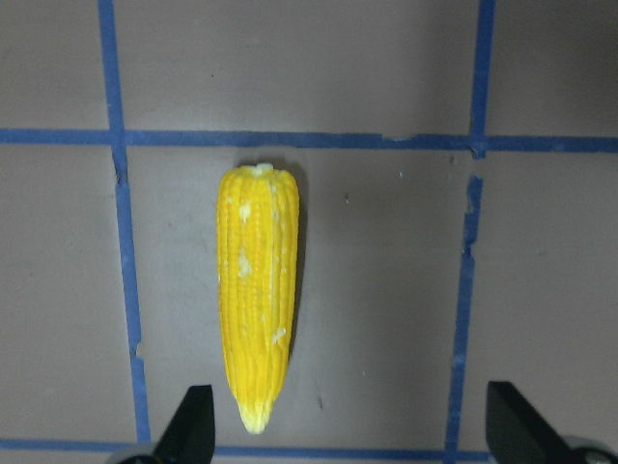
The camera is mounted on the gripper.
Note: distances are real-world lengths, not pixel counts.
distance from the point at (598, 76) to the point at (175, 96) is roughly 27.4 centimetres
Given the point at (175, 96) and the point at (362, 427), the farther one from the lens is the point at (362, 427).
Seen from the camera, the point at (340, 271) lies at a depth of 32.8 centimetres.
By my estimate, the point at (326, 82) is 29.3 centimetres from the camera.
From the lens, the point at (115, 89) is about 29.7 centimetres away.
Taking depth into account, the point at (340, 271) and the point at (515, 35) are 19.2 centimetres apart.
